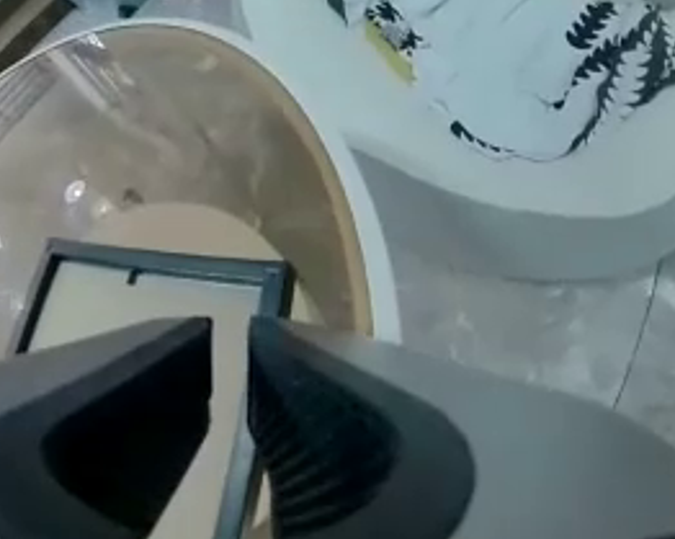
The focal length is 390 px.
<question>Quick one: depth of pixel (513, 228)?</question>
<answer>Approximately 0.48 m</answer>
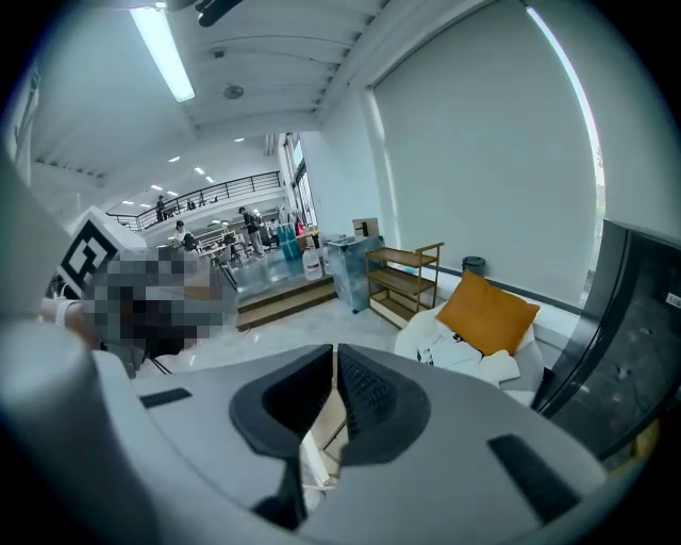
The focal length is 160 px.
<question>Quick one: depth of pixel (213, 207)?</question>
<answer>Approximately 5.96 m</answer>
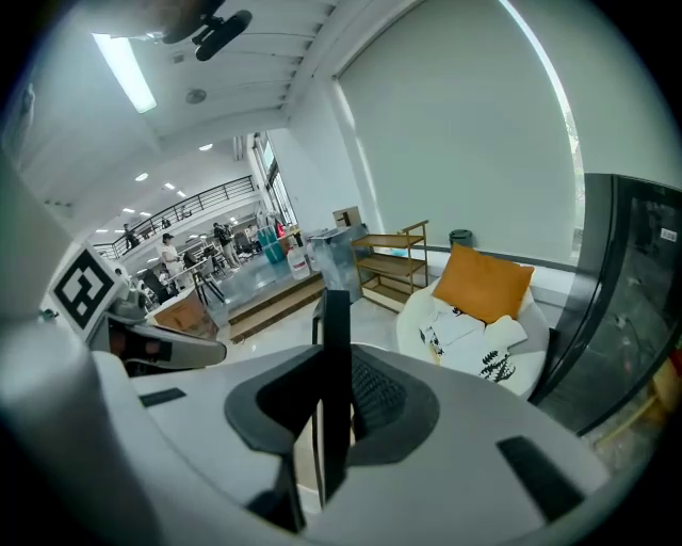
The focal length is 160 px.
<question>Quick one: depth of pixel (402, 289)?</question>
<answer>Approximately 1.63 m</answer>
